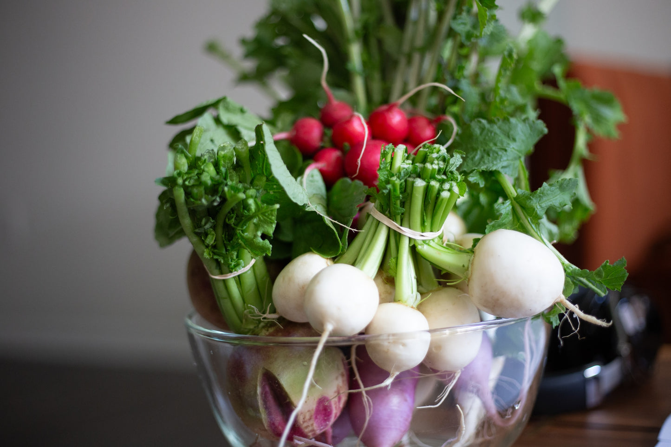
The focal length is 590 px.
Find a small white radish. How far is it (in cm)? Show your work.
Position in the image: (514, 275)
Edge pixels: (470, 262), (562, 289)
Size in the image = √((562 - 470)² + (289 - 262)²) = 96 px
Actual size ≈ 5.5 cm
Distance = focal length × actual size / size in the image = 590 × 5.5 / 96 = 33.8 cm
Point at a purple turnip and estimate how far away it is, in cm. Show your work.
Position in the image: (283, 386)
Edge pixels: (227, 383), (346, 390)
Size in the image = √((346 - 227)² + (390 - 383)²) = 119 px
Actual size ≈ 7.1 cm
Distance = focal length × actual size / size in the image = 590 × 7.1 / 119 = 35.2 cm
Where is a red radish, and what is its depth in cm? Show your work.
Position in the image: (395, 117)
Edge pixels: (372, 136), (437, 82)
Size in the image = √((437 - 372)² + (136 - 82)²) = 85 px
Actual size ≈ 6.4 cm
Distance = focal length × actual size / size in the image = 590 × 6.4 / 85 = 44.4 cm
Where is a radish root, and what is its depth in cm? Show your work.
Position in the image: (364, 142)
Edge pixels: (357, 175), (362, 115)
Size in the image = √((362 - 357)² + (175 - 115)²) = 60 px
Actual size ≈ 4.2 cm
Distance = focal length × actual size / size in the image = 590 × 4.2 / 60 = 41.3 cm
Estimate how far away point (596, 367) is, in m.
0.51
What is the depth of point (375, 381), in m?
0.35
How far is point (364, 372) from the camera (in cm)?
35.3
